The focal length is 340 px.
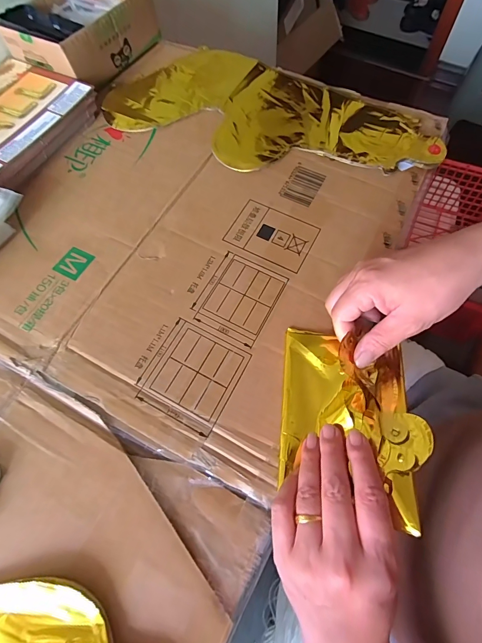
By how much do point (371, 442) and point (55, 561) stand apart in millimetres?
246

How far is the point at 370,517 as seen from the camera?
216 millimetres

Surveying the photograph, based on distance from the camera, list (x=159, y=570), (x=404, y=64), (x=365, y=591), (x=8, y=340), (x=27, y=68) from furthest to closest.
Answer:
(x=404, y=64) → (x=27, y=68) → (x=8, y=340) → (x=159, y=570) → (x=365, y=591)

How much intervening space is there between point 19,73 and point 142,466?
1.809ft

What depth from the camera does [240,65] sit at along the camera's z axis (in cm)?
49.2

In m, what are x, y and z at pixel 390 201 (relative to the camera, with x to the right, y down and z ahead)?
(0.177, -0.142, 0.390)

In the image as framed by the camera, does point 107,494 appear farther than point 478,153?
No

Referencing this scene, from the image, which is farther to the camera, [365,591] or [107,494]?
[107,494]

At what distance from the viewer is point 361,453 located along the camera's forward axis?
0.24 meters

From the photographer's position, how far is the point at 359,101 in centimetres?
45.6

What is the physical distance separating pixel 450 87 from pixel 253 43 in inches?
48.41

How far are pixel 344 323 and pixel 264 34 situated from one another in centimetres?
129.8

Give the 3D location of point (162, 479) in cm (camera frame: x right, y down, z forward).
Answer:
(-6.3, 12.7, 28.8)

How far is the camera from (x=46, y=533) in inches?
10.81

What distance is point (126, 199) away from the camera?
39.9 cm

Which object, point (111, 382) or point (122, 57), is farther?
point (122, 57)

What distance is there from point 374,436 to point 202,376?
151mm

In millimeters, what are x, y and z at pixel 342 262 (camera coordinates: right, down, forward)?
(108, -63, 357)

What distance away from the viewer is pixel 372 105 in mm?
452

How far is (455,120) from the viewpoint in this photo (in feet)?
4.74

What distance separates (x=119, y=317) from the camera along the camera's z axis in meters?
0.34

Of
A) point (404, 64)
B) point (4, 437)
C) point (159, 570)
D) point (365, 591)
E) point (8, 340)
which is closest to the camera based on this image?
point (365, 591)

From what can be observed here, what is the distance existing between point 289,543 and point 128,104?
0.54 metres
